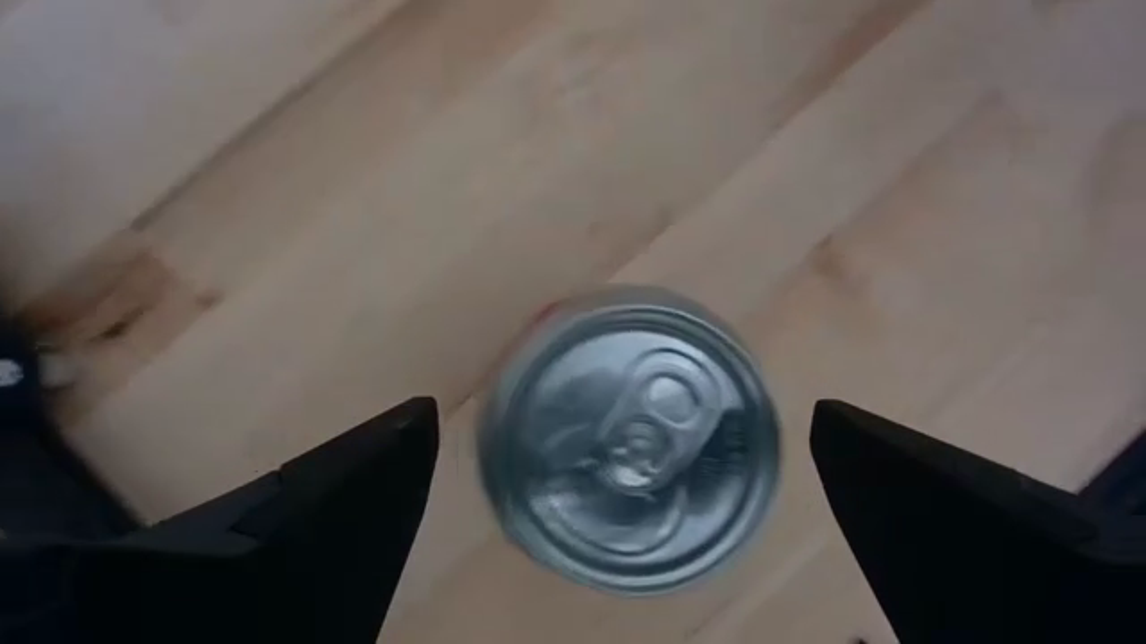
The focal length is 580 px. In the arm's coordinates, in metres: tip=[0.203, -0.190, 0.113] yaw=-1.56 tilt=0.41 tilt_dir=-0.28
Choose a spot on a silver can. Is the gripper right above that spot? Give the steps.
Silver can: at (631, 432)
Spot straight below the gripper: (622, 423)
Error right in the picture ≈ 0.002 m
Error up in the picture ≈ -0.002 m
Picture right, in the arm's axes = (cos(yaw), sin(yaw)) = (cos(-1.56), sin(-1.56)) = (0.011, -1.000)
Picture up, in the arm's axes = (-sin(yaw), cos(yaw)) = (1.000, 0.011)
Move = error right × picture right + error up × picture up = 0.002 × (0.011, -1.000) + (-0.002) × (1.000, 0.011) = (-0.002, -0.002) m
Target = tip + move = (0.203, -0.190) + (-0.002, -0.002) = (0.201, -0.192) m
Length of the move = √((-0.002)² + (-0.002)²) = 0.003 m
Lined up (within 0.02 m)? 0.003 < 0.02, so yes
